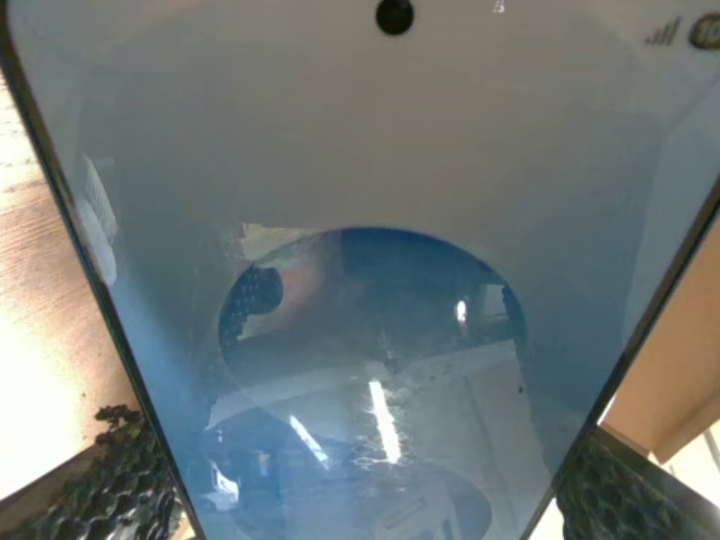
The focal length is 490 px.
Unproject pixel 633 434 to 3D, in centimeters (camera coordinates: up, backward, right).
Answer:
(-33.0, -95.6, 55.2)

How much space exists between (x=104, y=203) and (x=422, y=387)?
0.169 feet

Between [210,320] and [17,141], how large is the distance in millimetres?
140

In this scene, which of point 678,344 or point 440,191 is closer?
point 440,191

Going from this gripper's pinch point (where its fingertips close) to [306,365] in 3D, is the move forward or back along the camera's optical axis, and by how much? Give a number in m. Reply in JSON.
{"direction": "back", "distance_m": 0.021}

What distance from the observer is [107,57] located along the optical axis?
0.171 ft

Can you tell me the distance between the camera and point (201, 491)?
9.0cm

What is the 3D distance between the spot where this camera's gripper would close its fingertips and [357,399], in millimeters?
22

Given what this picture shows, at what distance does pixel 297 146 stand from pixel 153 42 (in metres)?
0.018

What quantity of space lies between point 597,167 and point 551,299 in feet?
0.064

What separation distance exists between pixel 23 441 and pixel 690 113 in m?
0.329

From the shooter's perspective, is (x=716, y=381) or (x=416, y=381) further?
(x=716, y=381)

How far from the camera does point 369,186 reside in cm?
6.1

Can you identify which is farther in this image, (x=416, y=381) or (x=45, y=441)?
(x=45, y=441)

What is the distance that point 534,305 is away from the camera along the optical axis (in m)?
0.069

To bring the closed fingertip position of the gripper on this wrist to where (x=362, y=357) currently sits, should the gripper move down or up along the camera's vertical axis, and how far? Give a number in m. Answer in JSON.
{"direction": "up", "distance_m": 0.021}

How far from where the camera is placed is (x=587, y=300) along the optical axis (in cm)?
6.8

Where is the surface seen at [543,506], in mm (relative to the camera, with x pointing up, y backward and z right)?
(-44, -90, 35)

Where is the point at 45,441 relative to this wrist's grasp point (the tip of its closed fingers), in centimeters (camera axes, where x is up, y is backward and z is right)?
(-6.8, -19.7, -18.9)

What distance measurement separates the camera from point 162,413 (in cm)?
8.0

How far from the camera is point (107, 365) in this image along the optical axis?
31.3cm

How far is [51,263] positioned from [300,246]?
0.193 meters

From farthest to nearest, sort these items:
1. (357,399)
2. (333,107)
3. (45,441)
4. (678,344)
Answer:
(678,344) → (45,441) → (357,399) → (333,107)

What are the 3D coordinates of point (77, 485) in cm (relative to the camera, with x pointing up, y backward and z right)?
(-2.9, -6.6, -3.8)

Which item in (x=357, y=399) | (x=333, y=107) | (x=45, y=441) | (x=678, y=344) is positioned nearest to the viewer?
(x=333, y=107)

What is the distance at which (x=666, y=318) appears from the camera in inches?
33.28

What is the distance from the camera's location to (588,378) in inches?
2.96
